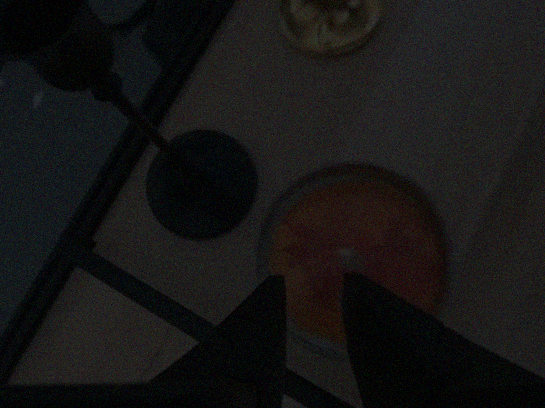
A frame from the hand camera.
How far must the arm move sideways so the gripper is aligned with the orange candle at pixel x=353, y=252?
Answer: right: 0.9 inches
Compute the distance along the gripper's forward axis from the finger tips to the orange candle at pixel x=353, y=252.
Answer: 2.3 inches
